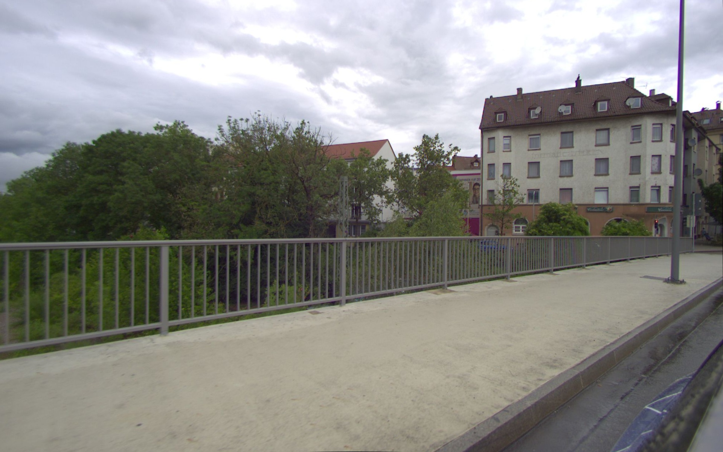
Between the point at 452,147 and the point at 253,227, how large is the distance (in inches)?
822

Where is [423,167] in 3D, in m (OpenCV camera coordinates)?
(6.73, -5.23, 37.55)

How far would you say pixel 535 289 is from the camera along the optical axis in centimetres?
763

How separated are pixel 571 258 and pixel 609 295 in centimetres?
407

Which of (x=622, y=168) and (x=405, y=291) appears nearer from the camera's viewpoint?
(x=405, y=291)

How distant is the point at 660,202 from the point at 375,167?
1166 inches

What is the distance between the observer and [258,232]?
3346 centimetres

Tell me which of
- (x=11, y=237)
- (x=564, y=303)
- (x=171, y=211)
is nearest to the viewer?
(x=564, y=303)

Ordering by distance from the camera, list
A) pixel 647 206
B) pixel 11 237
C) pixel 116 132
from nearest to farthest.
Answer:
pixel 647 206, pixel 11 237, pixel 116 132

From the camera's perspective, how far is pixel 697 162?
144 ft

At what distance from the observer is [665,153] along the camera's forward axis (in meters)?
38.3

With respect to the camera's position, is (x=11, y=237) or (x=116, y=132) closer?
(x=11, y=237)

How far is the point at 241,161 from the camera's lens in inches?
1404

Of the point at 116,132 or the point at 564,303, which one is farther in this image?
the point at 116,132

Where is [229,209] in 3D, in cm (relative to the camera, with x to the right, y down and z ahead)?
(-1121, -101, 3293)

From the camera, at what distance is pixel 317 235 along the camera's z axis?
41.9 metres

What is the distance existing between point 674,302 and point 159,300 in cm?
2992

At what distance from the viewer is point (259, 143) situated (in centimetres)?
3489

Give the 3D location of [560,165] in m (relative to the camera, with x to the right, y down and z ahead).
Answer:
(23.34, -6.13, 42.70)

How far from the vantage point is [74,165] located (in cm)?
5104

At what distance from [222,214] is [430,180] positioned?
20758 mm

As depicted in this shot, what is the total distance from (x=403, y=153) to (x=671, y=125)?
1081 inches

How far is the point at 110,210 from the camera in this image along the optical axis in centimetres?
4186
